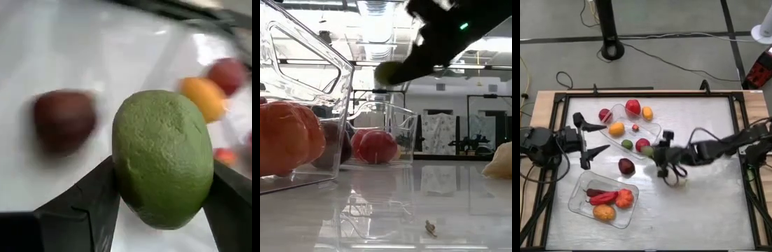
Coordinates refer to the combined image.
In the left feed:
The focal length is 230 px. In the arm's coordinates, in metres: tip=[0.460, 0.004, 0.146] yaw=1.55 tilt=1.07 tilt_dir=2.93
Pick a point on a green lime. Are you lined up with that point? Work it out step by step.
Green lime: at (163, 155)
Going straight down, the gripper lands at: (158, 165)
Error right in the image ≈ -0.012 m (measured in the arm's xy plane; from this camera angle, the point appears right of the landing spot)
Error up in the image ≈ -0.013 m (measured in the arm's xy plane; from this camera angle, the point appears above the landing spot)
Image right, in the arm's axes = (cos(yaw), sin(yaw)) = (cos(1.55), sin(1.55)) = (0.021, 1.000)
Image up, in the arm's axes = (-sin(yaw), cos(yaw)) = (-1.000, 0.021)
Move = error right × image right + error up × image up = -0.012 × (0.021, 1.000) + (-0.013) × (-1.000, 0.021) = (0.013, -0.012) m
Goal = tip + move = (0.460, 0.004) + (0.013, -0.012) = (0.473, -0.008) m
Length of the move = √(0.013² + (-0.012)²) = 0.018 m
Lined up (within 0.02 m)? 0.018 < 0.02, so yes
